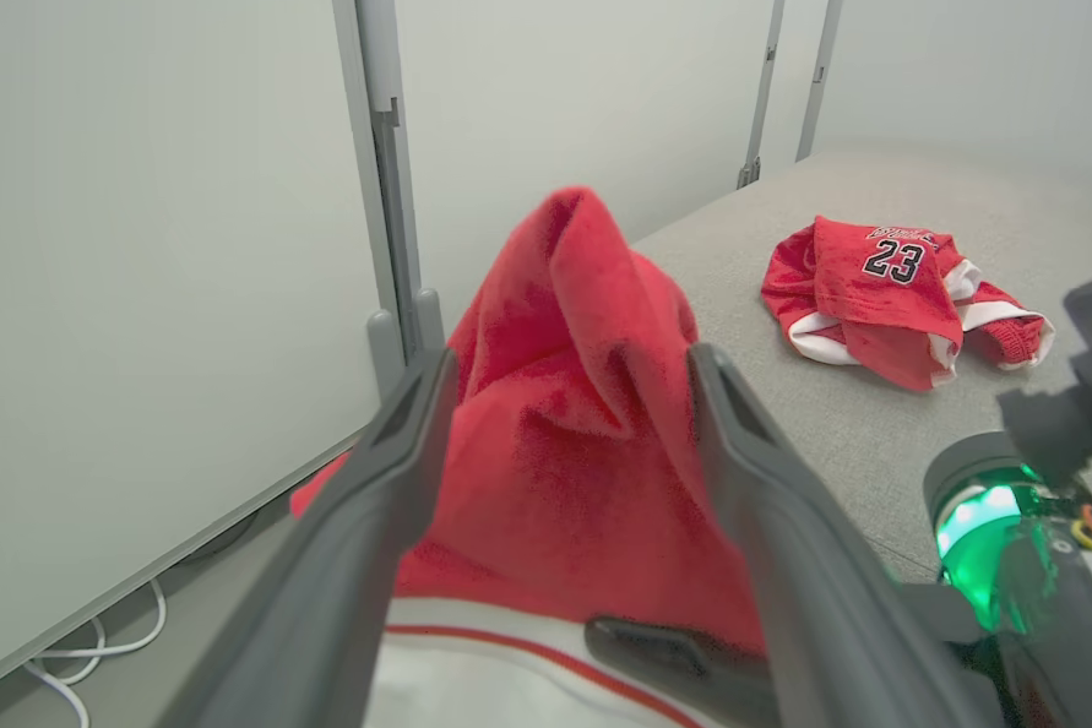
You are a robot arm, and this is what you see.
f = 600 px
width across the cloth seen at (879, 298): 12 cm
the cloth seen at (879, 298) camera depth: 45 cm
